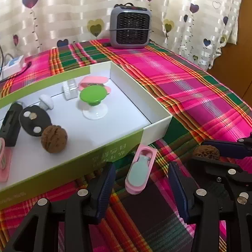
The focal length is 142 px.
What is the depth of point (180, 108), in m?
0.207
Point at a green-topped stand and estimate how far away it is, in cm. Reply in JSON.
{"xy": [92, 101], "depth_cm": 14.9}
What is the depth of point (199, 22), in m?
0.605
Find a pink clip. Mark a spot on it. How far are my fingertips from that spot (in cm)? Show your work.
Where the fingertips would meet: pixel (141, 166), depth ≈ 13.1 cm
Pink clip: pixel (139, 173), depth ≈ 11.3 cm
Ahead = object depth - fingertip depth = 11.3 - 13.1 = -1.8 cm
Right of the fingertips ≈ -0.1 cm
Down from the fingertips ≈ 0.2 cm
Straight-line distance = sqrt(ahead^2 + right^2 + down^2) = sqrt((-1.8)^2 + (-0.1)^2 + 0.2^2) = 1.8 cm
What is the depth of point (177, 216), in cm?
10.9
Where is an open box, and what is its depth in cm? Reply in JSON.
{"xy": [118, 144], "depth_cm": 11.8}
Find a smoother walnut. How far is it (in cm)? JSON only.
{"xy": [54, 139], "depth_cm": 12.0}
